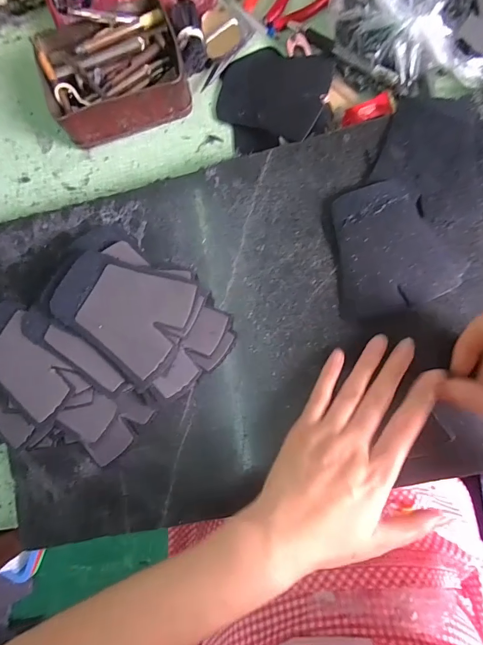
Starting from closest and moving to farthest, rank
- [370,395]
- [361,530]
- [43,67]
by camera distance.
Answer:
1. [361,530]
2. [370,395]
3. [43,67]

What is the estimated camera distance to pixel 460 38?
11.77 inches

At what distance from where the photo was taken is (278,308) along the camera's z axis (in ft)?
1.004

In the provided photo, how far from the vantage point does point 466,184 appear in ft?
0.954

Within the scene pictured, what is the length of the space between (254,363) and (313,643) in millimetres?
213

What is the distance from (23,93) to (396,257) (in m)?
0.408

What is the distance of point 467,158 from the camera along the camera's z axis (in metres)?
0.293

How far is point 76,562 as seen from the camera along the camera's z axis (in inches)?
42.01

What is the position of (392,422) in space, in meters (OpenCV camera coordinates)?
(0.110, 0.073, 0.260)

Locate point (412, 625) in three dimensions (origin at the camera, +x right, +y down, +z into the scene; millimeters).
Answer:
(136, 242, 283)

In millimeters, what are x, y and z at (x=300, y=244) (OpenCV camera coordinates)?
(50, -66, 308)

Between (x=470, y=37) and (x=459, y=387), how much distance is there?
28.0cm

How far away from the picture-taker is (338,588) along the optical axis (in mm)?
300

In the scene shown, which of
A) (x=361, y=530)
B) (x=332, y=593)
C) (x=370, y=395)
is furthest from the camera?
(x=332, y=593)

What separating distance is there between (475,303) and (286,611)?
0.998ft

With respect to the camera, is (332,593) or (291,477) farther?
(332,593)

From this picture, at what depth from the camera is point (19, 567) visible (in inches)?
37.62

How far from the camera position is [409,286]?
0.945 ft

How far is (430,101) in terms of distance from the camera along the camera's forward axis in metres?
0.302

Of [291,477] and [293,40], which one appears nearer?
[291,477]

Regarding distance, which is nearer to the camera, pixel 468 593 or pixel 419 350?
pixel 419 350

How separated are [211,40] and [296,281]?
0.814 ft

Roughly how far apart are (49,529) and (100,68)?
41.9 centimetres
